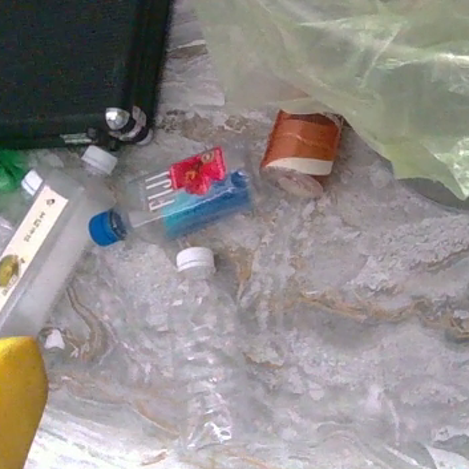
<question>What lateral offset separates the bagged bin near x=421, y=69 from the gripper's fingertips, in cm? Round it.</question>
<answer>right: 4</answer>
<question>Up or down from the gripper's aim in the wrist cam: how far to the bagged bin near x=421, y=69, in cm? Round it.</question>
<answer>up: 3</answer>
